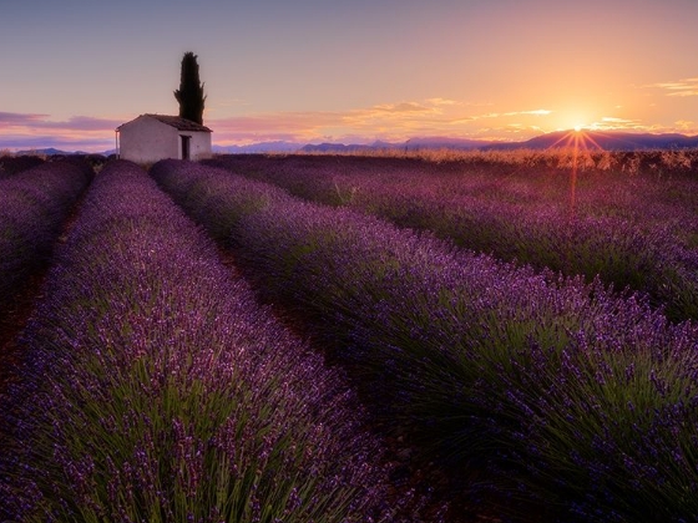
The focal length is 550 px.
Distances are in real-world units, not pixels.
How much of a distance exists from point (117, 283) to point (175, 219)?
3.39m

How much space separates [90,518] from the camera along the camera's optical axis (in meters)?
1.37

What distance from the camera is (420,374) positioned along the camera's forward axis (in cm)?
305

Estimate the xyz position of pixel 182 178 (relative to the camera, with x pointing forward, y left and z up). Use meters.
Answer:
(15.22, 4.73, 2.35)

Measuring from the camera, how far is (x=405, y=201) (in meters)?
8.60

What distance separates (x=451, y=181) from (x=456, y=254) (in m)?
7.60

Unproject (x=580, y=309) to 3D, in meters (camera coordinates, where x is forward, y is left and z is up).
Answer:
(3.00, -1.21, -0.25)

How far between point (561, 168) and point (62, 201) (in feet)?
44.4

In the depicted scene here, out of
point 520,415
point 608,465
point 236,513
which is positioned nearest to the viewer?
point 236,513

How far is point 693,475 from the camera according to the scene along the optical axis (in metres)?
1.75

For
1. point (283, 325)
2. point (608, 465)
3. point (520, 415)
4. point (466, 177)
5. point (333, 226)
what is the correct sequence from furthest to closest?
point (466, 177)
point (333, 226)
point (283, 325)
point (520, 415)
point (608, 465)

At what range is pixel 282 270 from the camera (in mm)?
5573

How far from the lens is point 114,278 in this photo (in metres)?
3.44

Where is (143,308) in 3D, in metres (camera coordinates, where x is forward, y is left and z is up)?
(2.75, 1.05, -0.24)

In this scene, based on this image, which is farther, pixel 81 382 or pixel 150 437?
pixel 81 382

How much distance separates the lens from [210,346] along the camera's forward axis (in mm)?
2343

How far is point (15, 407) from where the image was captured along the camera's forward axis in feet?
7.27

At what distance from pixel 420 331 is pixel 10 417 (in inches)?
79.7

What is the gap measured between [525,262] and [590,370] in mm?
2946

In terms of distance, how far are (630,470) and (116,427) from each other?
165 cm

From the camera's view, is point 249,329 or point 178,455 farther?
point 249,329

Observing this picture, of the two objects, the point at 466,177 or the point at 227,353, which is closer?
the point at 227,353

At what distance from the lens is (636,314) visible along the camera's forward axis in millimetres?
3000
